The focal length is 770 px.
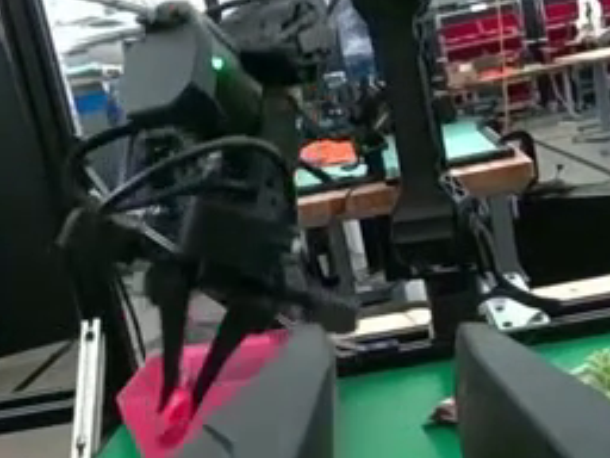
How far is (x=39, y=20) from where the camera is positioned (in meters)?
0.797

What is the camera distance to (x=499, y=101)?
5175 millimetres

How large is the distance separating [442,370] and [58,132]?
464 millimetres

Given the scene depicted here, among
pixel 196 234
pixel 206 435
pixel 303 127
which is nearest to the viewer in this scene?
pixel 206 435

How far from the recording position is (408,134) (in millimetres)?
727

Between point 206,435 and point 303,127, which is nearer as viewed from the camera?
point 206,435

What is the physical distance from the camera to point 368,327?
891 millimetres

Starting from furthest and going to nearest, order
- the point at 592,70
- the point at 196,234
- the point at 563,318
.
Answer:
the point at 592,70, the point at 563,318, the point at 196,234

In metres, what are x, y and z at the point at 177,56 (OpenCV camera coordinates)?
(-0.071, -0.096, 0.435)

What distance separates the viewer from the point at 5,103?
12.106ft

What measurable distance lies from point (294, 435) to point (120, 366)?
0.821 m

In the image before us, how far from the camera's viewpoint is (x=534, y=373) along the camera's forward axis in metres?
0.086

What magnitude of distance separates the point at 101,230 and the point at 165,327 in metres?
0.070

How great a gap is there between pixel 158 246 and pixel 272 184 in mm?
78

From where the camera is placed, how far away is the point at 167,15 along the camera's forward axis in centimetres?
44.9

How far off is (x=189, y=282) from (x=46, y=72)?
436 mm

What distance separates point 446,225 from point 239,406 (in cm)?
66.0

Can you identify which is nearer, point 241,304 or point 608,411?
point 608,411

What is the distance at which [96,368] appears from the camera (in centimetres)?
81.0

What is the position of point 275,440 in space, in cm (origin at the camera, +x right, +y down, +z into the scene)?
(-0.3, 1.9, 7.1)

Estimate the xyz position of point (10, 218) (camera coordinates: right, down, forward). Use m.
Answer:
(-1.433, -0.052, 3.787)

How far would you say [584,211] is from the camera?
8.658 feet
